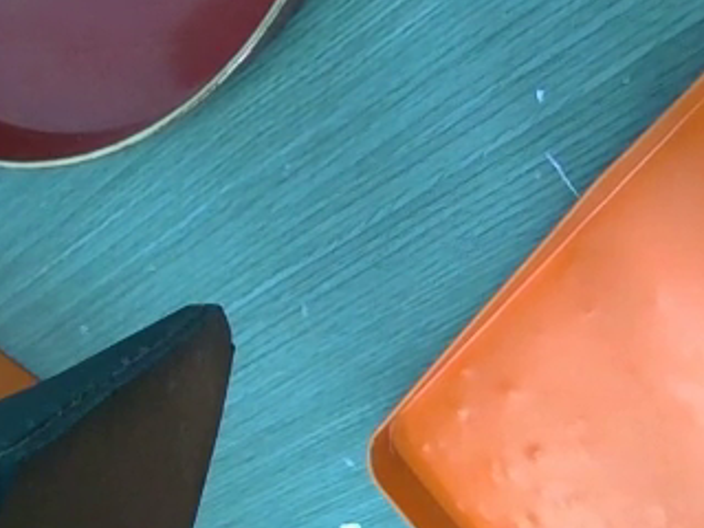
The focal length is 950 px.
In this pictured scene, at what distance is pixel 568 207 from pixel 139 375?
0.183 meters

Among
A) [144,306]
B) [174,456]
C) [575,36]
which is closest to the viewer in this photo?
[174,456]

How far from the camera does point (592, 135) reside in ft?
0.882

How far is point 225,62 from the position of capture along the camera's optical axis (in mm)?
323

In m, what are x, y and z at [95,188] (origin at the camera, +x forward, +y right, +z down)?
(0.371, -0.093, -0.029)

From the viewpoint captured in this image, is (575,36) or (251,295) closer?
(575,36)

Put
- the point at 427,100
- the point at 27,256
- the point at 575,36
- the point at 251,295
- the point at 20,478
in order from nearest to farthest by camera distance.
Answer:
the point at 20,478 < the point at 575,36 < the point at 427,100 < the point at 251,295 < the point at 27,256

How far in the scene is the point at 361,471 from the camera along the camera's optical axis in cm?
33.8

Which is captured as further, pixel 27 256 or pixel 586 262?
pixel 27 256

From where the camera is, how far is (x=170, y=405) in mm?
130

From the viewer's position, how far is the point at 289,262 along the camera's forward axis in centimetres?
33.4

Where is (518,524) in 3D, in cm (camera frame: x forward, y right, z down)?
(30.9, 5.5, 8.5)

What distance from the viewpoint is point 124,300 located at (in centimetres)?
37.6

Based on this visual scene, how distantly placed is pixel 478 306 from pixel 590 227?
0.153ft

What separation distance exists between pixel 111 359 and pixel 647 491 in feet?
0.683

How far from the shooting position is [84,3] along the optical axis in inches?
13.79

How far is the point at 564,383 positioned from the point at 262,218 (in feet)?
0.387

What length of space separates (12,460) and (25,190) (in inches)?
12.44

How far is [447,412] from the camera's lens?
31.3cm

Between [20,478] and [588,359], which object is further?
[588,359]

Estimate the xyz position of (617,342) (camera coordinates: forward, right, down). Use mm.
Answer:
(278, 80, 23)

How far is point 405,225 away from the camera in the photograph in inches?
12.10

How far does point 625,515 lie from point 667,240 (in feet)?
0.291
